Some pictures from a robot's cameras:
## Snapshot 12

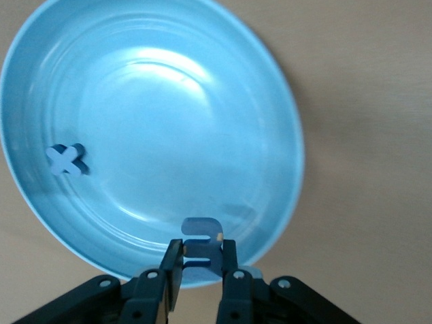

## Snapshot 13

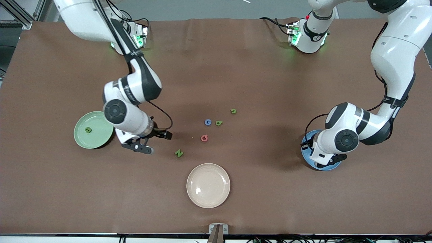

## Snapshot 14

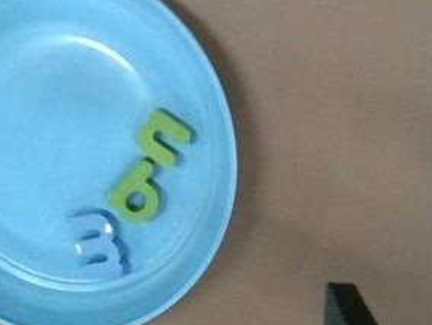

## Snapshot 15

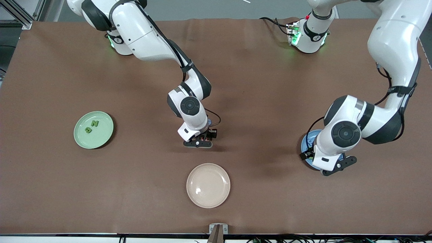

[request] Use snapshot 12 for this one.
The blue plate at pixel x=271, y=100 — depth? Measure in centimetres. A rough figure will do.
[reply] About 15 cm
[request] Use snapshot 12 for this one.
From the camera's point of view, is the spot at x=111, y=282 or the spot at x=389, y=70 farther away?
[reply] The spot at x=389, y=70
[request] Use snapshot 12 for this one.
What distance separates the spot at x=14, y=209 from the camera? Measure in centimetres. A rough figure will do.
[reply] About 23 cm
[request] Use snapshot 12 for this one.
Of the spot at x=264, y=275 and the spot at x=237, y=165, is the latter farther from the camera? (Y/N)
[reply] N
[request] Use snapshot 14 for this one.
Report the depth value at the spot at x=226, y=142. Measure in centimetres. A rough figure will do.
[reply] About 28 cm
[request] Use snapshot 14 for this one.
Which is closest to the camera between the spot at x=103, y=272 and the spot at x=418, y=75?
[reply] The spot at x=418, y=75
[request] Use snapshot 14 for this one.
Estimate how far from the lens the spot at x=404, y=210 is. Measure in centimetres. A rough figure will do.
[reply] About 30 cm
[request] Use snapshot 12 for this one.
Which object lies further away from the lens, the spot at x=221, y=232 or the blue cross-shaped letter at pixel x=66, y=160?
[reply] The blue cross-shaped letter at pixel x=66, y=160
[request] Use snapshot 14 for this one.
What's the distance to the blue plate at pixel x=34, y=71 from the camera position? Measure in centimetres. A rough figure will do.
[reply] About 31 cm
